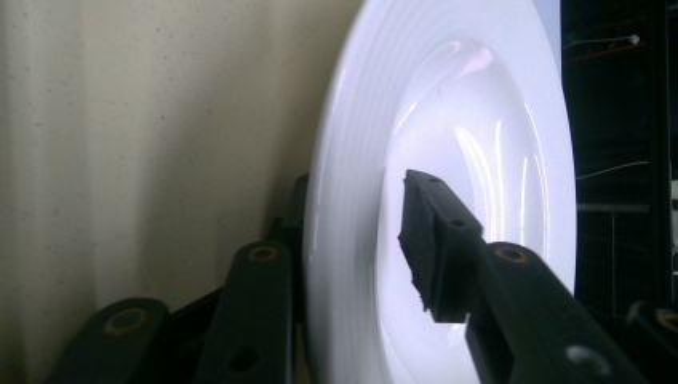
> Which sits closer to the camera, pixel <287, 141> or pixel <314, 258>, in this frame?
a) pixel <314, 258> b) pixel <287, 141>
a) pixel <314, 258>
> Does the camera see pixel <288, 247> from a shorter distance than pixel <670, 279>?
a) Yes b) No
a) Yes
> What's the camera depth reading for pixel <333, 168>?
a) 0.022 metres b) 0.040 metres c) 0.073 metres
c) 0.073 metres
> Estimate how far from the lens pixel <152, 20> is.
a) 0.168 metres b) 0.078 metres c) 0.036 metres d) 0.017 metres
b) 0.078 metres
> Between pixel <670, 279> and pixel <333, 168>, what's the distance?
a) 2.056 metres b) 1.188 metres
b) 1.188 metres
